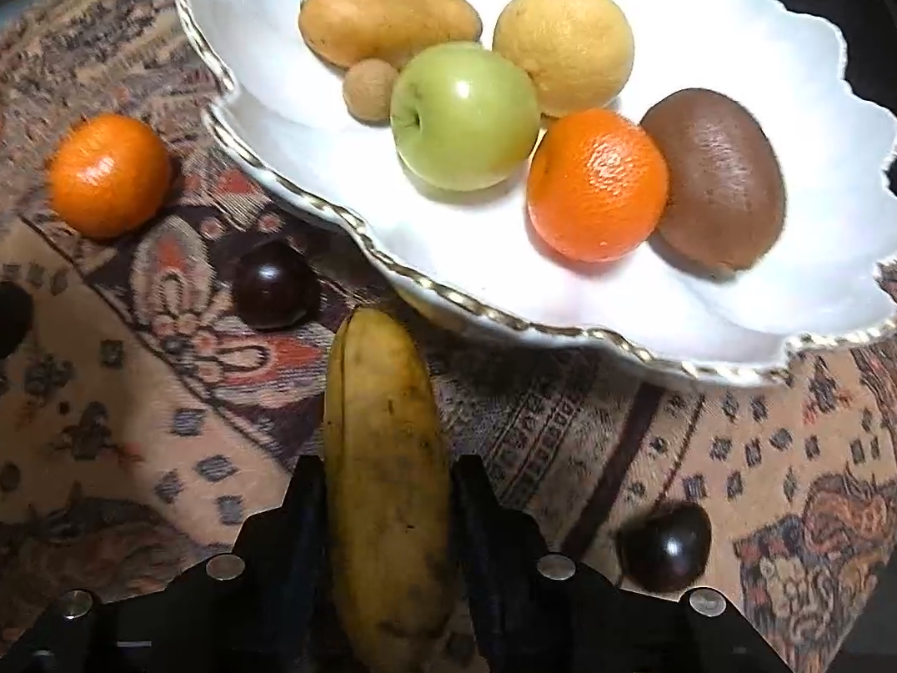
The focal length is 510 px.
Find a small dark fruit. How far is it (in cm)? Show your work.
Location: (276, 289)
Endpoints: (254, 249), (292, 325)
Apparent size = sqrt((292 - 254)^2 + (325 - 249)^2) = 85 px
Actual size ≈ 2.5 cm
Depth = focal length * actual size / apparent size = 510 * 2.5 / 85 = 15.0 cm
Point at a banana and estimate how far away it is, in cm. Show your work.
Location: (387, 462)
Endpoints: (329, 508), (449, 501)
Apparent size = sqrt((449 - 329)^2 + (508 - 501)^2) = 120 px
Actual size ≈ 2.6 cm
Depth = focal length * actual size / apparent size = 510 * 2.6 / 120 = 11.1 cm
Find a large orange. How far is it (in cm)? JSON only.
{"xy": [595, 173], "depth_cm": 12.9}
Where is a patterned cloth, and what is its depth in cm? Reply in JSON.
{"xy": [104, 459], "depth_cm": 14.1}
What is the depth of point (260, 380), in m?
0.154
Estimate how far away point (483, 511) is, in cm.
9.6
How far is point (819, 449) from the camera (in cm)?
14.3
